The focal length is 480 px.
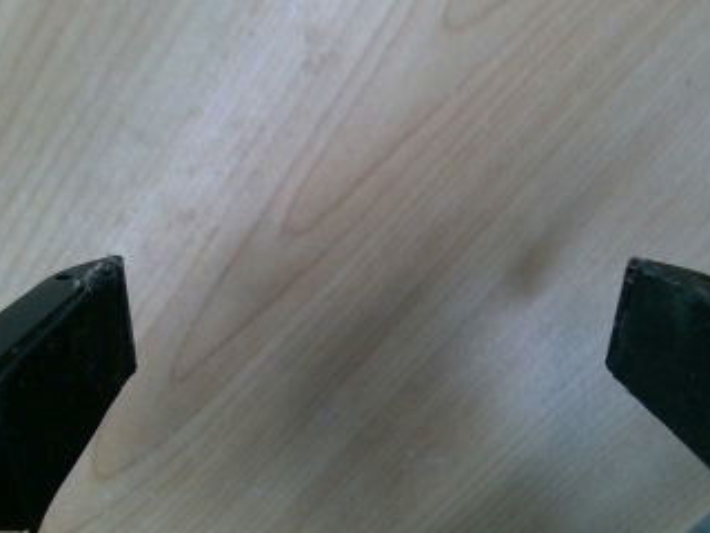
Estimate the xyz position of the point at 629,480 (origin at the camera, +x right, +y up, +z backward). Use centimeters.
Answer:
(7.0, -5.5, -12.9)

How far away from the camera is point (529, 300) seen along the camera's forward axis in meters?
0.120

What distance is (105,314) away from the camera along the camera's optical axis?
79 millimetres

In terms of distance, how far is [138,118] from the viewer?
0.114m

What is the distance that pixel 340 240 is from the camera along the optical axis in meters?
0.119

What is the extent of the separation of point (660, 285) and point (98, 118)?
124 mm

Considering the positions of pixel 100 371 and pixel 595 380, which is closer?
pixel 100 371

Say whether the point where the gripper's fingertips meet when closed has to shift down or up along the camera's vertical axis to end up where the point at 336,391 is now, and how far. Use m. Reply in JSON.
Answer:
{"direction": "down", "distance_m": 0.031}

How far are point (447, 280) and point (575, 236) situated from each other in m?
0.031

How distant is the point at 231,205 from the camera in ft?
0.386

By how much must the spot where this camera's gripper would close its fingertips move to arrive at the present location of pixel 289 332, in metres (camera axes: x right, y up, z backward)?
(-0.019, -0.015, -0.012)

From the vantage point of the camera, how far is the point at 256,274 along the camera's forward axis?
121 millimetres

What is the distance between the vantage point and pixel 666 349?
0.269ft

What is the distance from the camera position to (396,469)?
13.1cm

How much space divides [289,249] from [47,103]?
2.77 inches

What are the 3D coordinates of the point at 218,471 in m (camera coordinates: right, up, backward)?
(-0.039, -0.058, -0.133)

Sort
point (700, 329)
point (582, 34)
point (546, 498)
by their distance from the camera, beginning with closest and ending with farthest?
point (700, 329) < point (582, 34) < point (546, 498)

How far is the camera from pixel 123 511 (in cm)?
13.7

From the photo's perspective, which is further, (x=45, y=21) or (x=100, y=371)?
(x=45, y=21)

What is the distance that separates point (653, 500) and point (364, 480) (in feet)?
0.245

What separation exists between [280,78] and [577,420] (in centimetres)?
11.2

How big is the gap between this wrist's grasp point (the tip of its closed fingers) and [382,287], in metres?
0.011

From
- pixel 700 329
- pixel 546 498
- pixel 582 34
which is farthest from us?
pixel 546 498

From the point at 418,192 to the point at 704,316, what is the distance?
0.198ft

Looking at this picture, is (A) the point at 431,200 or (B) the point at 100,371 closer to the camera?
(B) the point at 100,371

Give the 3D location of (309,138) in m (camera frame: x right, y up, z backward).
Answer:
(-0.011, 0.030, -0.114)

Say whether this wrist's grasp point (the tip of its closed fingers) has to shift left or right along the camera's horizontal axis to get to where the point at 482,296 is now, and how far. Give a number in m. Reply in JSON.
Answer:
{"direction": "right", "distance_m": 0.029}
